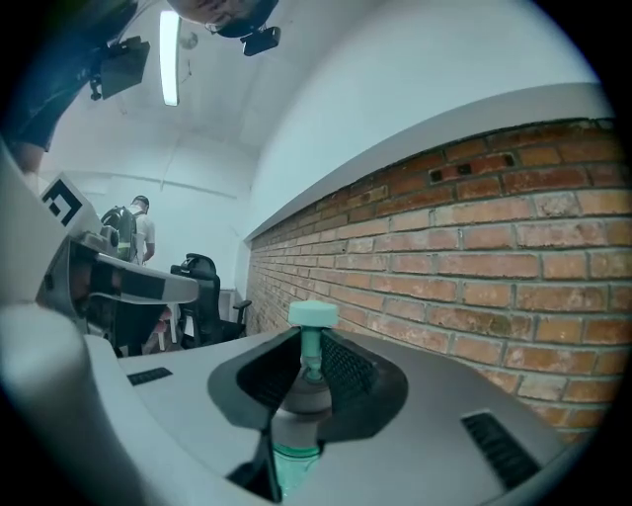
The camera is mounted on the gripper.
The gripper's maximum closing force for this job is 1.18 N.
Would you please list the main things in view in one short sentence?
I can see black gripper fingers, an object with a teal top, a brick wall, a black office chair, people and a ceiling light.
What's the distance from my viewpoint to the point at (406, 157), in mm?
332
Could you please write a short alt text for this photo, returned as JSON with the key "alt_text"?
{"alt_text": "Fisheye view from a gripper holding an object with a teal top, in a white room with a brick wall and people in the background"}
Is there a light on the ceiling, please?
Yes, there is.
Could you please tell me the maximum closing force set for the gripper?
The maximum closing force is set to 1.18 N.
